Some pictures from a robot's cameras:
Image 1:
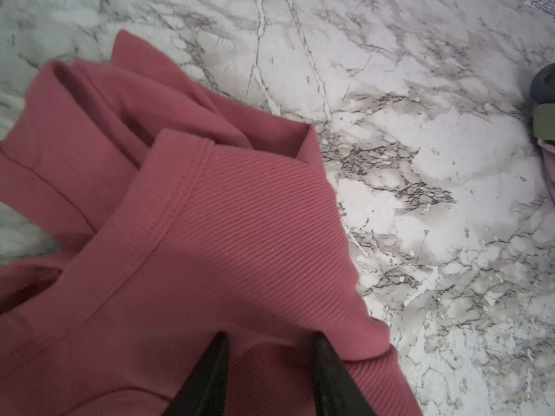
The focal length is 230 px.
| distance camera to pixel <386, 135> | 220 millimeters |
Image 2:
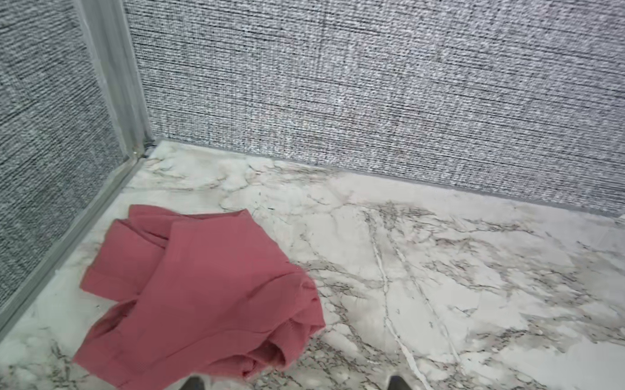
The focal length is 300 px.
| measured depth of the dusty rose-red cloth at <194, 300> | 255 millimeters |
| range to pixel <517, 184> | 532 millimeters |
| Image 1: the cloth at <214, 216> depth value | 86 millimeters |
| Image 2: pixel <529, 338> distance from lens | 319 millimeters |
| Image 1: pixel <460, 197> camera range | 230 millimeters |
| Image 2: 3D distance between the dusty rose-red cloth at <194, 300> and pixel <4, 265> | 239 millimeters |
